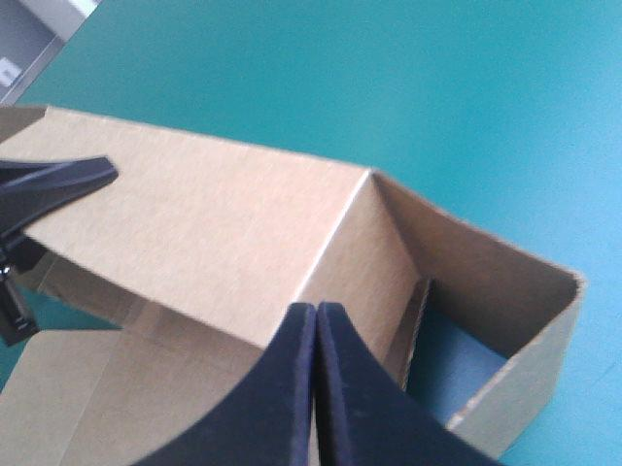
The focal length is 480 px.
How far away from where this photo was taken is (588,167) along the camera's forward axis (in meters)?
0.366

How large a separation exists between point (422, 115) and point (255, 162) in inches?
9.14

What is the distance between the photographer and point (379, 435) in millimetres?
66

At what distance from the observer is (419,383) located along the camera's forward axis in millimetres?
348

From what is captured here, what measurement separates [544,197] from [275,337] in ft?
1.084

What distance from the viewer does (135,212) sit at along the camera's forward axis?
0.274m

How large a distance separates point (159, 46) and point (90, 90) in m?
0.113

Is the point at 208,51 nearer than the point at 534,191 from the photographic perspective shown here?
No

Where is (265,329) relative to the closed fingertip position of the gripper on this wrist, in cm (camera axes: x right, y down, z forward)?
(-2.1, 2.0, 8.7)

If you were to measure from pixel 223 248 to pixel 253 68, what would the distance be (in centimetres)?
36.4

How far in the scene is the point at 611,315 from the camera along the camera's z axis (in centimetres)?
32.3

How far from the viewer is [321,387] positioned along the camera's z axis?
98mm

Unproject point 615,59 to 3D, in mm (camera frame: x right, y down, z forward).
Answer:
(247, -122, 392)

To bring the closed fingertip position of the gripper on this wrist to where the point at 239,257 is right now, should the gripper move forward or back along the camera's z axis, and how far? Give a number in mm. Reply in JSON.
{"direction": "forward", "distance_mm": 110}

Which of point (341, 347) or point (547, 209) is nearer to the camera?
point (341, 347)

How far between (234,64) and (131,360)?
343mm

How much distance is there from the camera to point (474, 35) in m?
0.455

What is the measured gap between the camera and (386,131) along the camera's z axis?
1.470ft

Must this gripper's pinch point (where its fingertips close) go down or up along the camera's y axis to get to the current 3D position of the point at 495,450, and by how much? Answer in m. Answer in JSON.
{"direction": "down", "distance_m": 0.108}

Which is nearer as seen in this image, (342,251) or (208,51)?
(342,251)

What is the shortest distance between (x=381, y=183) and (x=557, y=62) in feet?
0.875

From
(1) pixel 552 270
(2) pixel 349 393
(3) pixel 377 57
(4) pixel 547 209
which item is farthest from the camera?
(3) pixel 377 57

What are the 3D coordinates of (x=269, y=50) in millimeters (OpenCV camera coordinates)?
(-47, -184, 556)

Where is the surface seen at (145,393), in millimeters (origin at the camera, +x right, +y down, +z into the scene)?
(-142, 159, 418)

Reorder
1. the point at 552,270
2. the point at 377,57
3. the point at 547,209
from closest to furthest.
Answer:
the point at 552,270, the point at 547,209, the point at 377,57

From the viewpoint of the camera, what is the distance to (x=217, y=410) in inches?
2.89

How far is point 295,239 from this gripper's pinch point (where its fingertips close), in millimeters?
107
